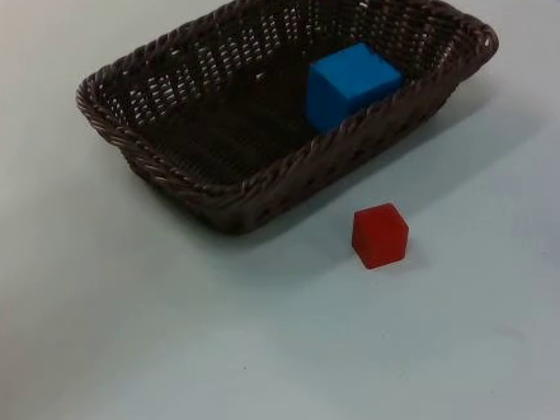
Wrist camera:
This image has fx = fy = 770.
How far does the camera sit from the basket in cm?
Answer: about 53.0 cm
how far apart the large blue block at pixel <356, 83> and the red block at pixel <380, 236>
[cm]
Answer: about 12.9 cm
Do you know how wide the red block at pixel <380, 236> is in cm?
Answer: about 4.0 cm
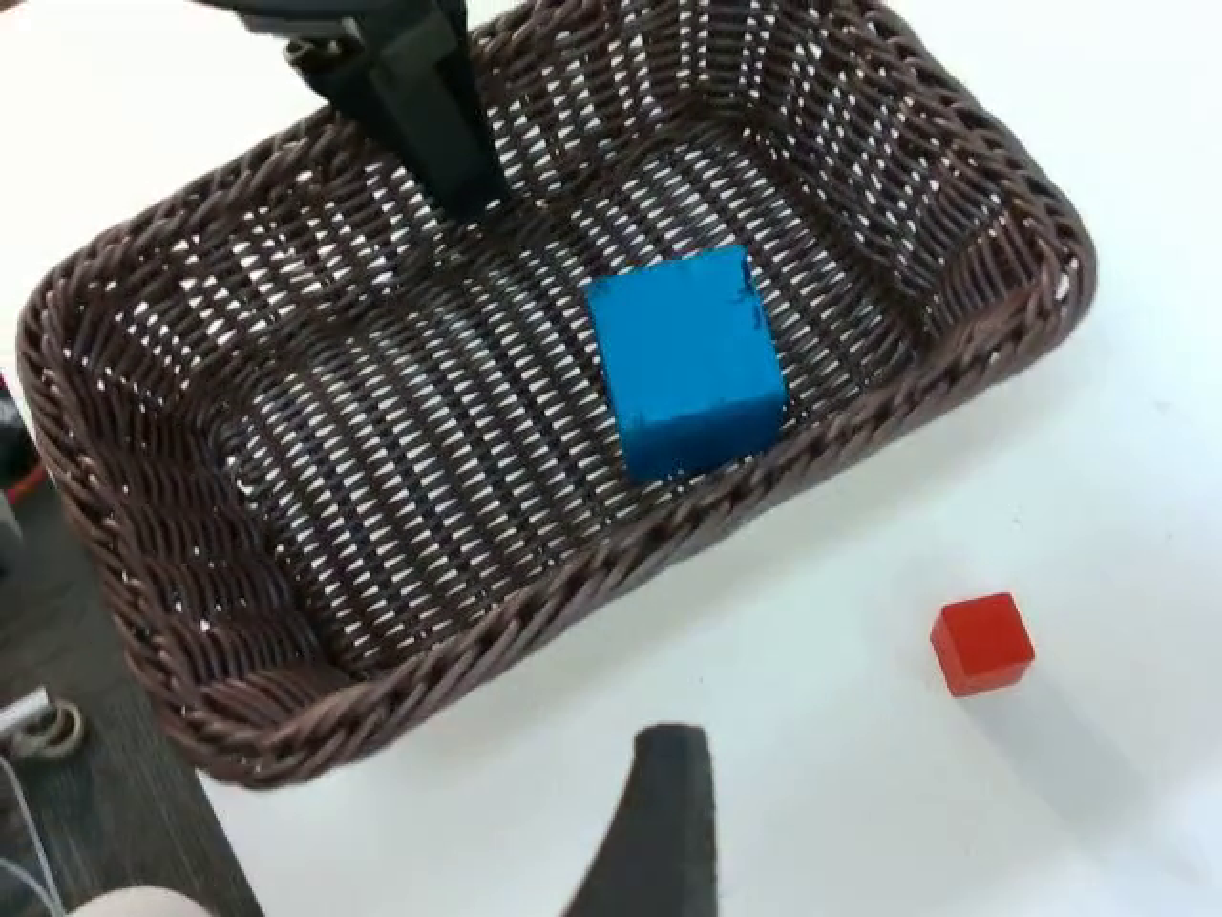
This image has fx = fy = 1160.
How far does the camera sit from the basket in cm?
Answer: about 36.1 cm
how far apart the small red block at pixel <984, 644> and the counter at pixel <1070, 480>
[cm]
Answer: about 10.7 cm
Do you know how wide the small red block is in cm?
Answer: about 3.7 cm
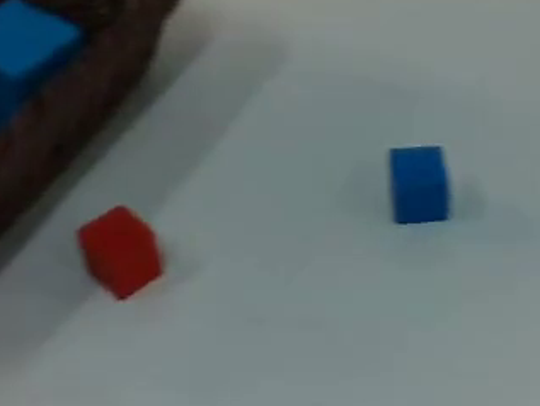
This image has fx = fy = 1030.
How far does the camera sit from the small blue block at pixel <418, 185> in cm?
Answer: about 53.3 cm
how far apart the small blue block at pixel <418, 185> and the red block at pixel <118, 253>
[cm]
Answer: about 15.4 cm
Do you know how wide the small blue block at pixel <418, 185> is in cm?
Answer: about 3.1 cm
